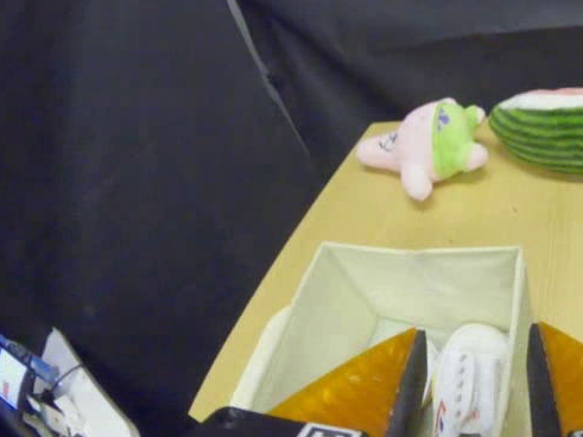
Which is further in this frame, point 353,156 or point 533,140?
point 353,156

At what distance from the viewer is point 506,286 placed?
28.3 cm

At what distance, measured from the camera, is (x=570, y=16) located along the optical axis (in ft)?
1.517

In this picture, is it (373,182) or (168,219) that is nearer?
(373,182)

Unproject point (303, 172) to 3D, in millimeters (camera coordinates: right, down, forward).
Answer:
(33, -153, 1171)

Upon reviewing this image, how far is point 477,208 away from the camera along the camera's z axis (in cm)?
51.4

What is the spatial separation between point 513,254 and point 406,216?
1.105 ft

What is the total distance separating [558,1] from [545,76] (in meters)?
0.181

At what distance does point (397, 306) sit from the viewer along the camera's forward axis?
39.6 centimetres

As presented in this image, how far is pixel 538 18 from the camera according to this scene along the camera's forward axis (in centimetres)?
50.3

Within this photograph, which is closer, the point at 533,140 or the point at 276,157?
the point at 533,140

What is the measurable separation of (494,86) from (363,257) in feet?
1.867

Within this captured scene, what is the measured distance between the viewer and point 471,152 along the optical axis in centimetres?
54.6

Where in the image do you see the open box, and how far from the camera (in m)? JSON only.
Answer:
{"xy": [349, 304], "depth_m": 0.392}

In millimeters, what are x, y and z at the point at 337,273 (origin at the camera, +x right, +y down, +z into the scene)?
(43, 61, 378)

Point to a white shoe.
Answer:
(462, 417)

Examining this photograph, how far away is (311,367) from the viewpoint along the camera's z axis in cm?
34.3

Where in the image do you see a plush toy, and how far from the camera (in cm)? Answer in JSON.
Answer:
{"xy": [429, 145], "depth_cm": 57.2}

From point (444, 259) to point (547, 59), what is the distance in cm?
56.8

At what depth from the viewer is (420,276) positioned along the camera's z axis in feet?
1.087
